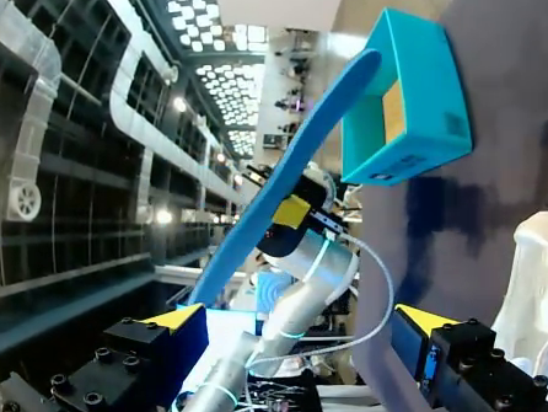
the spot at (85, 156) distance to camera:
450cm
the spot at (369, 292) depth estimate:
78cm
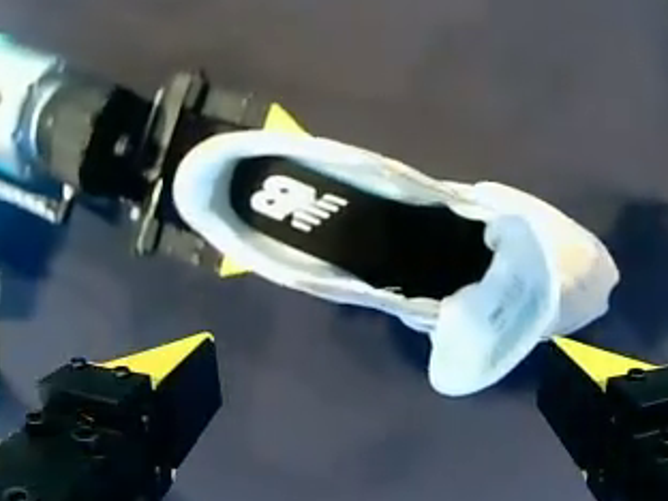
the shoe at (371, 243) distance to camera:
30cm
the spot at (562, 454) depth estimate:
33cm
